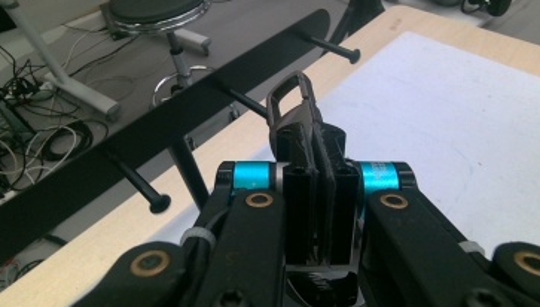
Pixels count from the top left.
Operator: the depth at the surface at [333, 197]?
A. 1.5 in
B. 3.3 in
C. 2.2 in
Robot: B. 3.3 in
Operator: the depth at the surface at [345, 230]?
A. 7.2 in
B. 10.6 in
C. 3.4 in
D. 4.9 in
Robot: C. 3.4 in
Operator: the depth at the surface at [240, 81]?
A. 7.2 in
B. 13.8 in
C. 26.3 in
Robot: A. 7.2 in
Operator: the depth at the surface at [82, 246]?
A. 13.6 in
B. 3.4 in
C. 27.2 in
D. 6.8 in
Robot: A. 13.6 in
